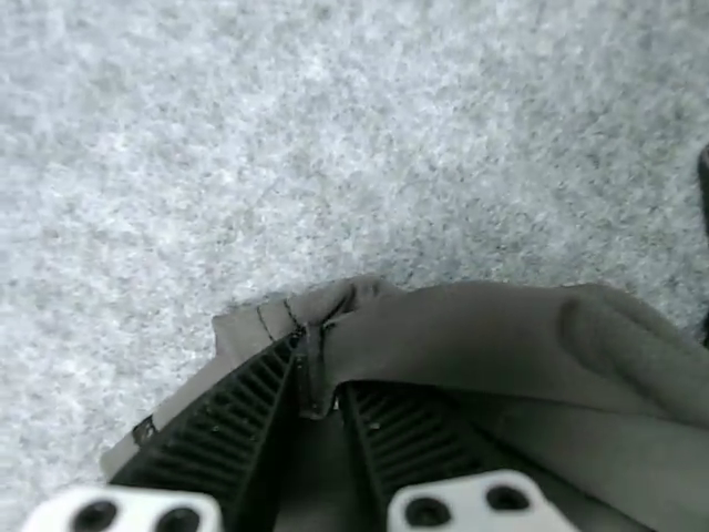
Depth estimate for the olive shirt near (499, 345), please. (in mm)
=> about 118 millimeters
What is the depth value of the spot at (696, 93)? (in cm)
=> about 11.0 centimeters
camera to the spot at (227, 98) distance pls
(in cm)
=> about 11.3 centimeters
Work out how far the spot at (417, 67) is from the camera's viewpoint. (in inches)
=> about 4.3 inches
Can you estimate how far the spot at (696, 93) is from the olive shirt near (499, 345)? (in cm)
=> about 7.0 centimeters
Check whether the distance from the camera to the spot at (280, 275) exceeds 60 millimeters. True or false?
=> true
